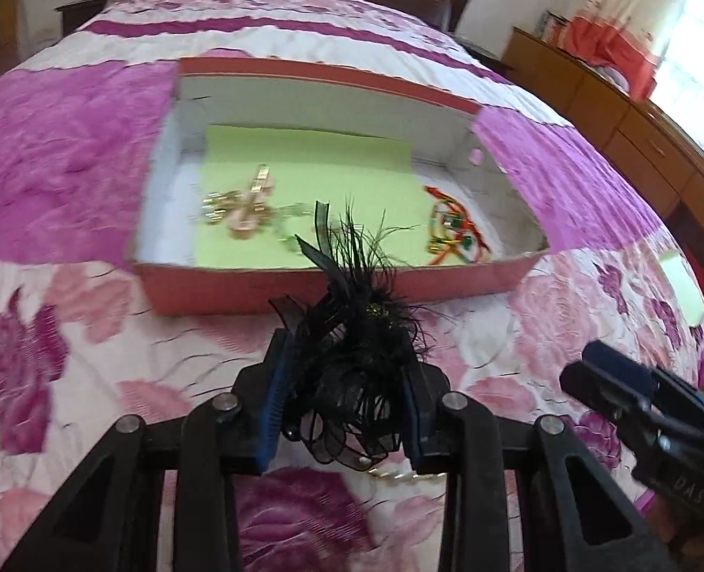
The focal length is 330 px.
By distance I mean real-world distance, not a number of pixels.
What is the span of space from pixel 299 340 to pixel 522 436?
7.6 cm

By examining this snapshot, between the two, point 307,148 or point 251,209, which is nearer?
point 251,209

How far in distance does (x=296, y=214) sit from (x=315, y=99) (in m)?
0.101

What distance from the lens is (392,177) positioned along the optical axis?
28.9cm

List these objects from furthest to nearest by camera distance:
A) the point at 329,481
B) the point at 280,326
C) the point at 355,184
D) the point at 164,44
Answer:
1. the point at 164,44
2. the point at 355,184
3. the point at 280,326
4. the point at 329,481

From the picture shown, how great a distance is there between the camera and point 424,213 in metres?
0.271

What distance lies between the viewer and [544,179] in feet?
1.374

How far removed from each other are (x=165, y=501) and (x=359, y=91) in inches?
11.79

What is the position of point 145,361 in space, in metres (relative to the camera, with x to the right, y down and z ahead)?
(-0.105, 0.041, 0.142)

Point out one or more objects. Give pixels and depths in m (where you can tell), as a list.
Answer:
- pale green bead bracelet (290, 220)
- low cabinet (665, 158)
- red box (272, 285): 0.153 m
- black feather hair ornament (360, 341): 0.109 m

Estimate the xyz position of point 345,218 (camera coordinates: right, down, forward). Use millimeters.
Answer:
(-5, -49, 239)

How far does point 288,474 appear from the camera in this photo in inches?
5.37

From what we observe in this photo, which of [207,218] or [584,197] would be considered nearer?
[207,218]

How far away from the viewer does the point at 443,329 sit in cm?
21.1

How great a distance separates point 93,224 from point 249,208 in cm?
11.4

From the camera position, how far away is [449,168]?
326 millimetres

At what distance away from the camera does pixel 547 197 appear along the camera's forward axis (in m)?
0.370

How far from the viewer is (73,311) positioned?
134mm
